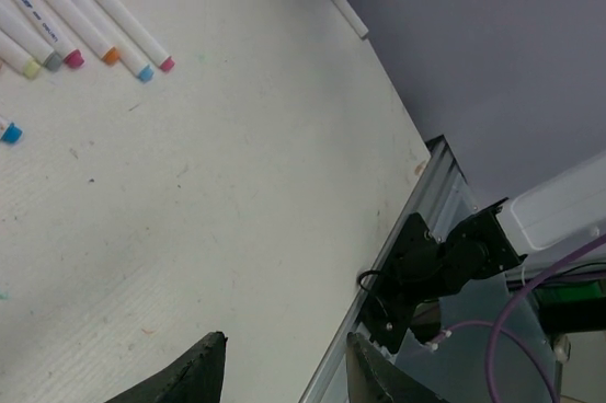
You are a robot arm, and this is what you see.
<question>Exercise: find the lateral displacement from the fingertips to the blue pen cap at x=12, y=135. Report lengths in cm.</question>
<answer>left: 17.3 cm</answer>
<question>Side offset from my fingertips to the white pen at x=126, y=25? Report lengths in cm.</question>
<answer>left: 13.4 cm</answer>
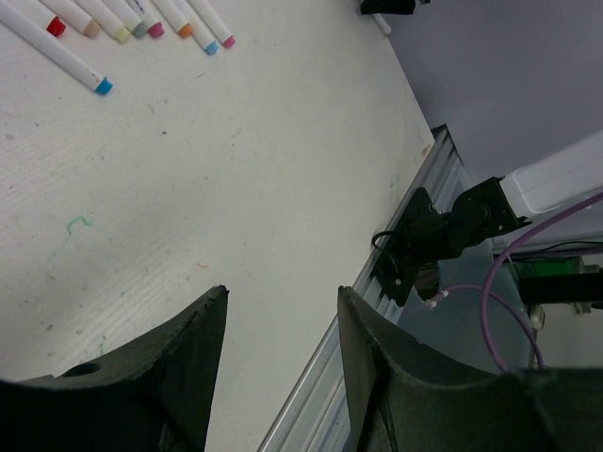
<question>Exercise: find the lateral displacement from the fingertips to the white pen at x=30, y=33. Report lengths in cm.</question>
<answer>left: 16.6 cm</answer>
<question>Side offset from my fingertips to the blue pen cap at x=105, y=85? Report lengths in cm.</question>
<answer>left: 13.3 cm</answer>
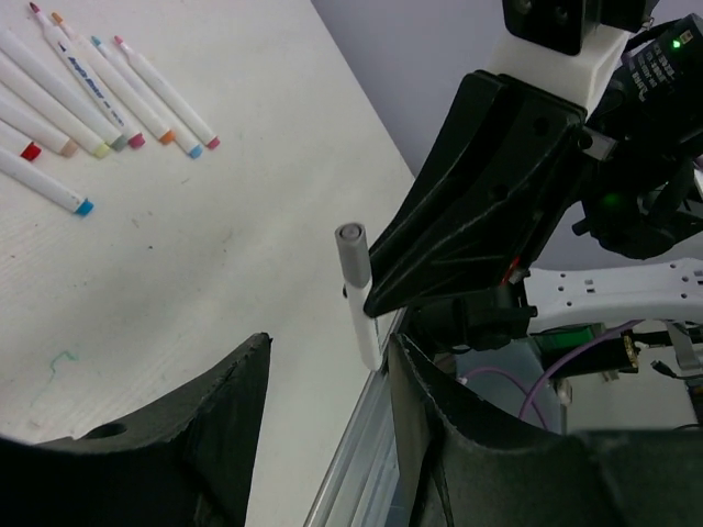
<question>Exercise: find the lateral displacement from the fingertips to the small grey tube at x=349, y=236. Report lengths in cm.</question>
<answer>right: 0.5 cm</answer>
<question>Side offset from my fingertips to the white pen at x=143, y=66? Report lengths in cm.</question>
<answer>left: 16.8 cm</answer>
